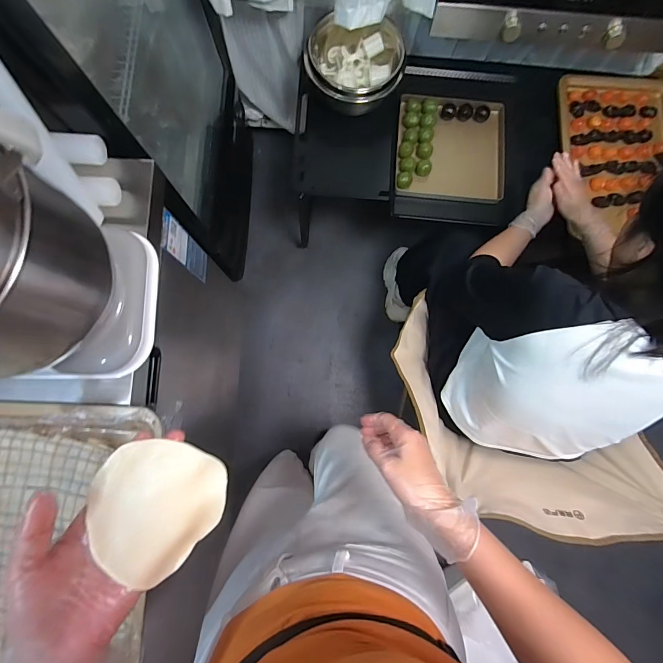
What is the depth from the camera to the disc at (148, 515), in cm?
28.8
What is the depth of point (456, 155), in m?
0.981
